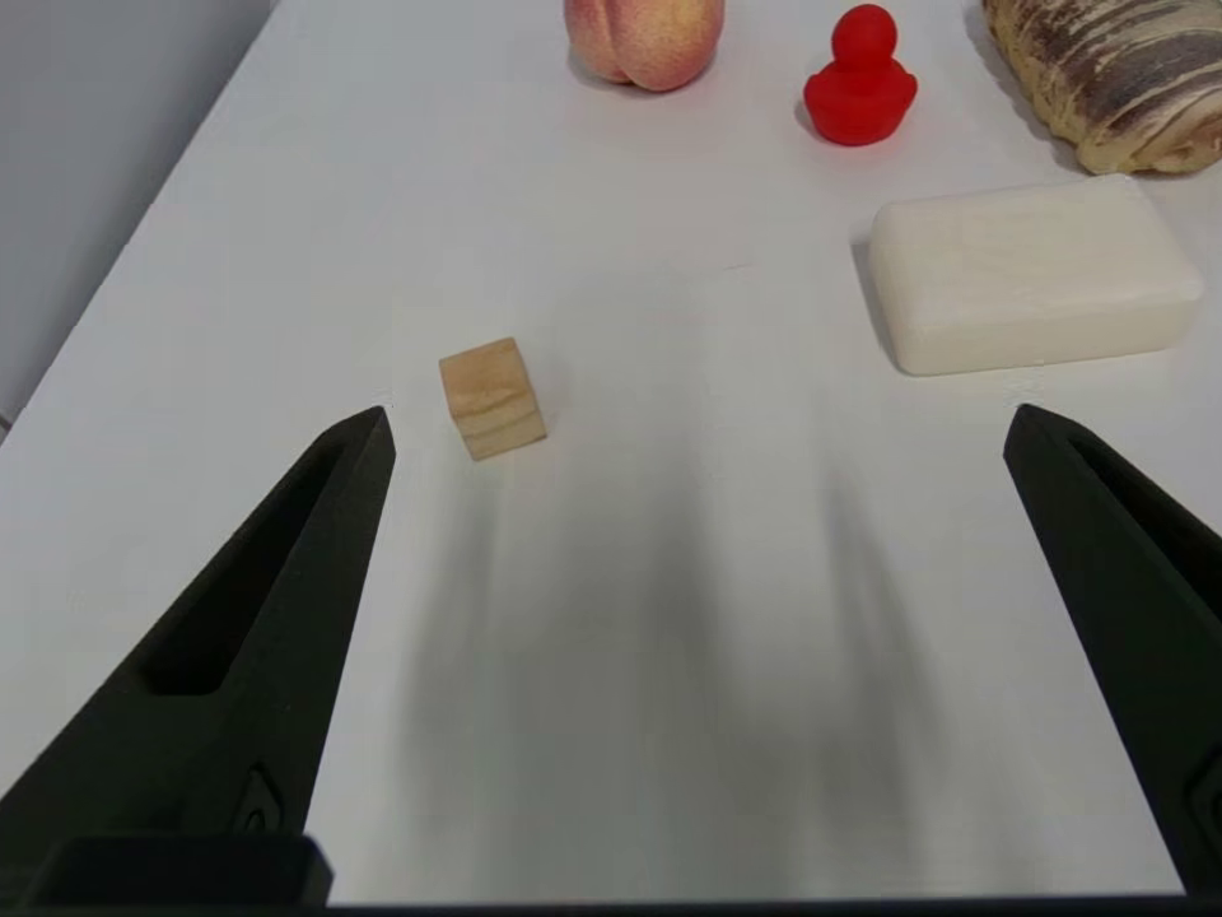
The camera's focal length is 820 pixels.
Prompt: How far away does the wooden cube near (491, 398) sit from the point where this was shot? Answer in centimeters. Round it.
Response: approximately 24 centimeters

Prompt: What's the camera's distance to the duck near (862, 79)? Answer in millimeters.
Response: approximately 328 millimeters

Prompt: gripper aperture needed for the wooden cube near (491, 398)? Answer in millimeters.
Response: approximately 26 millimeters

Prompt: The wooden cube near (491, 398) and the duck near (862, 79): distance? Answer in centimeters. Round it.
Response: approximately 21 centimeters

